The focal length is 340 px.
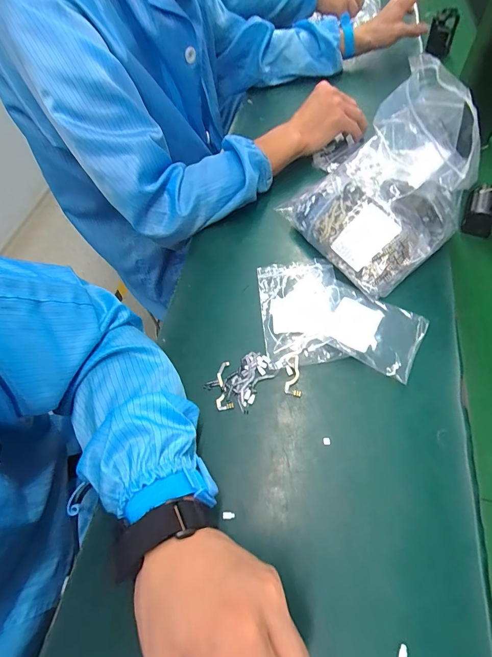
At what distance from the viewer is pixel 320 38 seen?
2.169 ft

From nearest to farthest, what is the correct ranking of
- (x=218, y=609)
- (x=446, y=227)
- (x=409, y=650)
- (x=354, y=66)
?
1. (x=218, y=609)
2. (x=409, y=650)
3. (x=446, y=227)
4. (x=354, y=66)

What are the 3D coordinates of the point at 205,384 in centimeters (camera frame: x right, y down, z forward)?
(-4.4, 6.2, 37.8)

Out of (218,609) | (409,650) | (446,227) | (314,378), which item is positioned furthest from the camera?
(446,227)

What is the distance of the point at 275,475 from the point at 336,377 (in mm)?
120

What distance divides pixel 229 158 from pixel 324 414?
0.367m

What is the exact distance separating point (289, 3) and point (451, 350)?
2.608 ft

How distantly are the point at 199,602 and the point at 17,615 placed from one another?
232 millimetres

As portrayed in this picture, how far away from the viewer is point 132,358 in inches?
12.86

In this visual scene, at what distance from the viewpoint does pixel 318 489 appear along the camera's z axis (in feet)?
1.037

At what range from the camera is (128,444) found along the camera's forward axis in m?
0.265

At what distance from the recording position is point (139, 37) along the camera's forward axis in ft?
1.596

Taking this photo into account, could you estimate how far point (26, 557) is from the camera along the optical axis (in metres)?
0.316

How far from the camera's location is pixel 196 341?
406mm

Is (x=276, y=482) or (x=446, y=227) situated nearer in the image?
(x=276, y=482)

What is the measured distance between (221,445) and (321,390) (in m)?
0.120

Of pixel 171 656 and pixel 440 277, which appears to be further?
pixel 440 277

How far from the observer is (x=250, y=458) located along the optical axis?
1.099 ft

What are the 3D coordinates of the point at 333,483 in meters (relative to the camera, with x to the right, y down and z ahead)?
(0.081, 0.144, 0.317)

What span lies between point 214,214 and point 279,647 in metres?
0.455

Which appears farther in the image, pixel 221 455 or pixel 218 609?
pixel 221 455

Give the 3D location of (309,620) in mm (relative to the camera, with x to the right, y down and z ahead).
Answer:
(50, 231, 270)

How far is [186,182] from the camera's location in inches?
18.15
